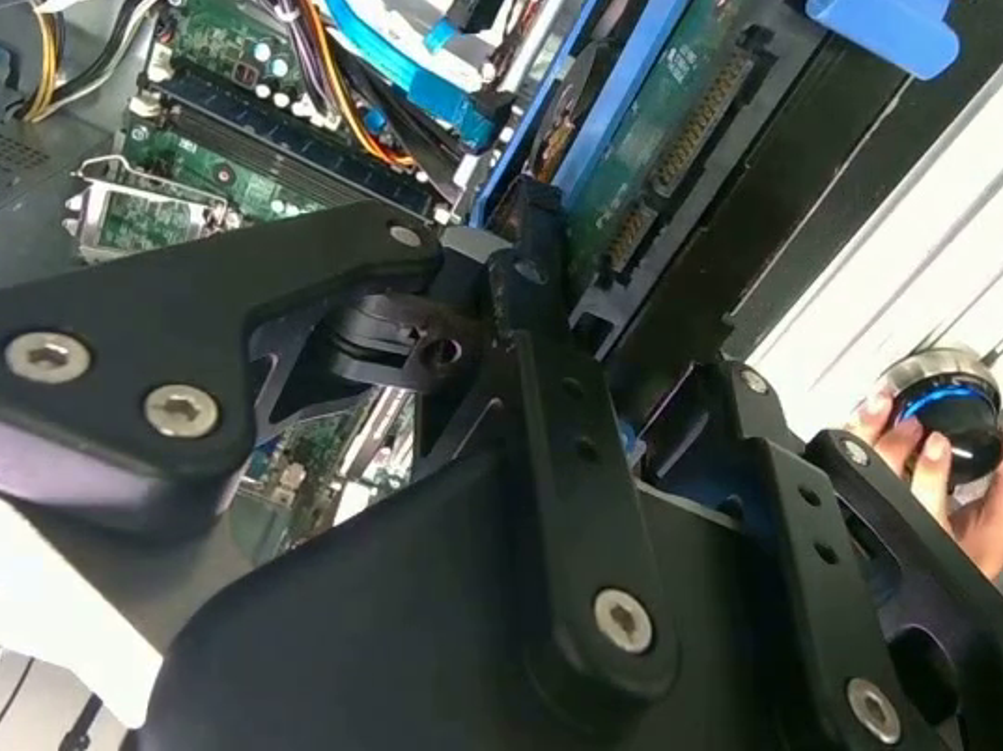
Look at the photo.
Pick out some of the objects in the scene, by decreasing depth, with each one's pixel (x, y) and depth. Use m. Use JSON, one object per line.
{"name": "green motherboard", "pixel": [320, 443], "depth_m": 0.461}
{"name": "green motherboard", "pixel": [193, 191], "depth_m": 0.374}

